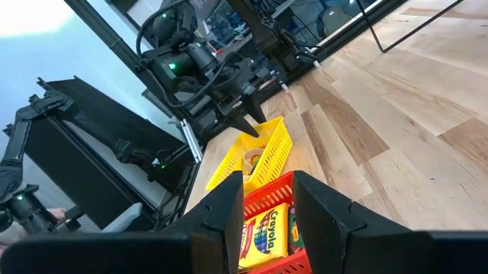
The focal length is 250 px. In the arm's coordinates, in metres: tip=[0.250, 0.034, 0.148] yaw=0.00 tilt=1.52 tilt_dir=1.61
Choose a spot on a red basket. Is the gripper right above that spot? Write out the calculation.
Red basket: at (273, 194)
Spot straight below the gripper: below the image
Gap right in the image ≈ -0.066 m
Gap up in the image ≈ 0.160 m
Image right, in the arm's axes = (cos(yaw), sin(yaw)) = (cos(0.00), sin(0.00)) = (1.000, 0.000)
Image up, in the arm's axes = (-sin(yaw), cos(yaw)) = (0.000, 1.000)
Move = gap right × image right + gap up × image up = -0.066 × (1.000, 0.000) + 0.160 × (0.000, 1.000) = (-0.066, 0.160) m
Goal = tip + move = (0.250, 0.034) + (-0.066, 0.160) = (0.184, 0.194) m
Length of the move = √((-0.066)² + 0.160²) = 0.173 m
Lined up (within 0.02 m)? 0.173 ≥ 0.02, so no
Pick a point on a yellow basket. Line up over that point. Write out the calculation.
Yellow basket: at (273, 138)
Spot straight below the gripper: below the image
Gap right in the image ≈ -0.044 m
Gap up in the image ≈ 0.275 m
Image right, in the arm's axes = (cos(yaw), sin(yaw)) = (cos(0.00), sin(0.00)) = (1.000, 0.000)
Image up, in the arm's axes = (-sin(yaw), cos(yaw)) = (0.000, 1.000)
Move = gap right × image right + gap up × image up = -0.044 × (1.000, 0.000) + 0.275 × (0.000, 1.000) = (-0.044, 0.275) m
Goal = tip + move = (0.250, 0.034) + (-0.044, 0.275) = (0.206, 0.309) m
Length of the move = √((-0.044)² + 0.275²) = 0.278 m
Lined up already (within 0.02 m)? 0.278 ≥ 0.02, so no
